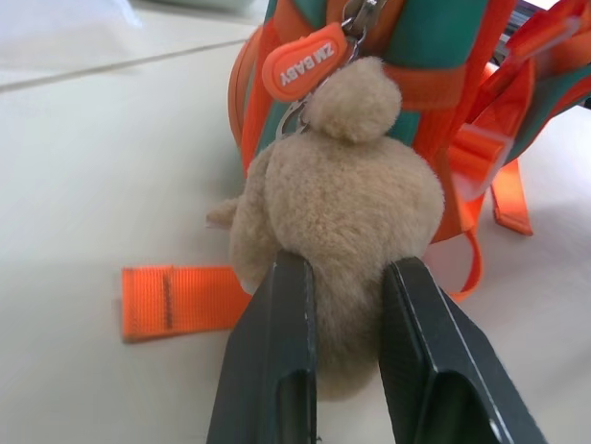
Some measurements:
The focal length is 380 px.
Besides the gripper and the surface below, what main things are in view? A tan plush toy and an orange and green bag with straps and a tag
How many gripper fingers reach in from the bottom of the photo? Two
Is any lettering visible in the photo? Yes, there is white lettering on an orange tag.
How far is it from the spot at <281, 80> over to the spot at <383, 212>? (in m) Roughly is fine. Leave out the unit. 0.04
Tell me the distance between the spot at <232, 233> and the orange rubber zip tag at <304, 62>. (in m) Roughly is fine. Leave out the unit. 0.05
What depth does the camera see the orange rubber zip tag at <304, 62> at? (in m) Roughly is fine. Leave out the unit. 0.09
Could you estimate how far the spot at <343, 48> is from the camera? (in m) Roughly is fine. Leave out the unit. 0.09
